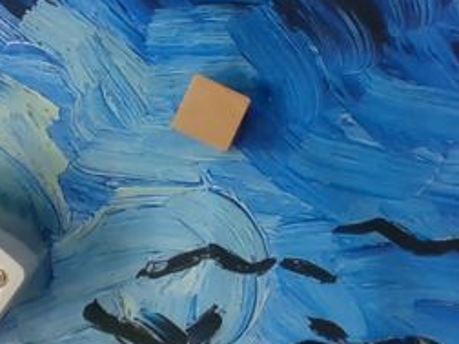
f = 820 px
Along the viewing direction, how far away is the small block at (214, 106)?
The camera is 39.8 centimeters from the small block at (214, 106).

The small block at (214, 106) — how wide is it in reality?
My estimate is 3.0 centimeters.

